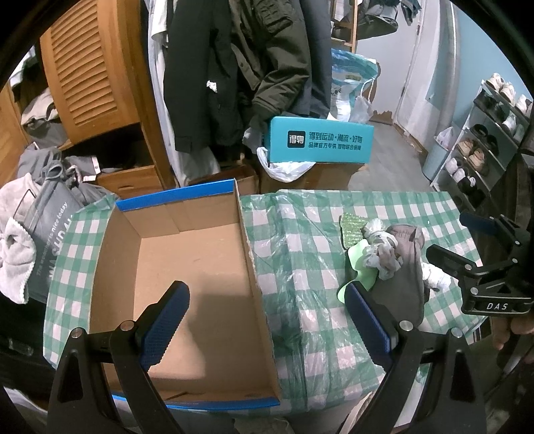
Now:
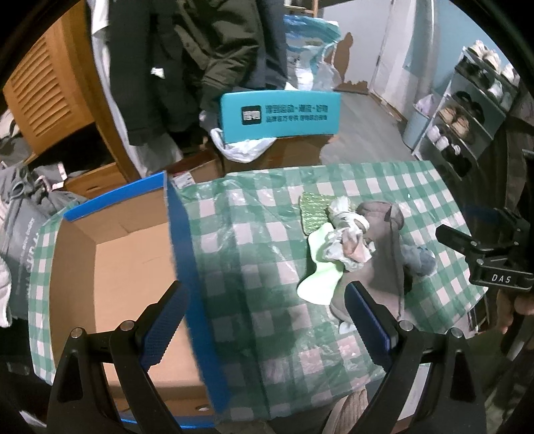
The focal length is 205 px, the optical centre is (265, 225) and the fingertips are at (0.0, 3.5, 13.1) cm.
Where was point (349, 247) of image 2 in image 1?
[384, 259]
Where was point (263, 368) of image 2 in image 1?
[306, 361]
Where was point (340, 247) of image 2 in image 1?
[377, 258]
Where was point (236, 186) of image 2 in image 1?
[288, 202]
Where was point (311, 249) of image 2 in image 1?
[350, 260]
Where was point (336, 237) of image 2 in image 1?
[373, 251]
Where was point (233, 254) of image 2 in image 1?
[285, 260]
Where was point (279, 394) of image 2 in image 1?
[317, 386]
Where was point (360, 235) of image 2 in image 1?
[392, 249]
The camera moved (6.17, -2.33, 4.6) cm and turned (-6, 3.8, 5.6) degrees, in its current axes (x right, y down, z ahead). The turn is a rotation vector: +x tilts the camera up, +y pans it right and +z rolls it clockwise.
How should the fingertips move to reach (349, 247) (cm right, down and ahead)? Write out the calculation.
Match in image 1: (384, 259)
Lens distortion: too large to triangulate
Estimated depth: about 24.3 cm
Right of the camera: about 10.6 cm
Down from the camera: about 2.8 cm
From the fingertips = (right, down, depth) - fingertips = (10.6, 2.8, 24.3) - (0.0, 3.5, 13.1) = (10.6, -0.7, 11.2) cm
Would closing now pinch that exact spot? no
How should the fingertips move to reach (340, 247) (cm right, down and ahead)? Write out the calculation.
Match in image 1: (377, 258)
Lens distortion: too large to triangulate
Estimated depth: about 24.8 cm
Right of the camera: about 9.5 cm
Down from the camera: about 2.9 cm
From the fingertips = (right, down, depth) - fingertips = (9.5, 2.9, 24.8) - (0.0, 3.5, 13.1) = (9.5, -0.6, 11.7) cm
Would closing now pinch that exact spot? no
